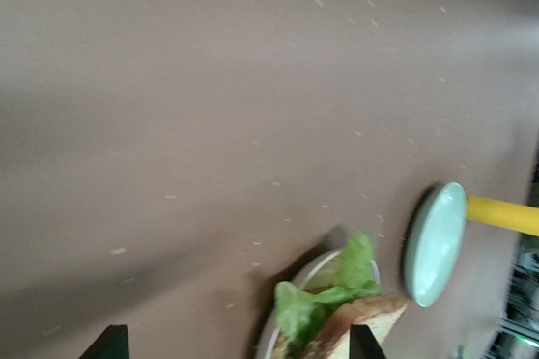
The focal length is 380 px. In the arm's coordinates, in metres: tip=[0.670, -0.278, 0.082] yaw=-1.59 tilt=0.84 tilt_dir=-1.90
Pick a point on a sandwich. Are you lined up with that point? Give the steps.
Sandwich: at (338, 342)
Going straight down, the gripper lands at: (134, 263)
Offset right in the image ≈ 0.118 m
Offset up in the image ≈ -0.092 m
Image right, in the arm's axes = (cos(yaw), sin(yaw)) = (cos(-1.59), sin(-1.59)) = (-0.019, -1.000)
Image up, in the arm's axes = (-sin(yaw), cos(yaw)) = (1.000, -0.019)
Move = offset right * image right + offset up * image up = 0.118 * (-0.019, -1.000) + (-0.092) * (1.000, -0.019) = (-0.094, -0.116) m
New position = tip + move = (0.670, -0.278) + (-0.094, -0.116) = (0.576, -0.394) m
Length of the move = sqrt((-0.094)^2 + (-0.116)^2) = 0.149 m
Lined up (within 0.02 m)? 0.149 >= 0.02, so no
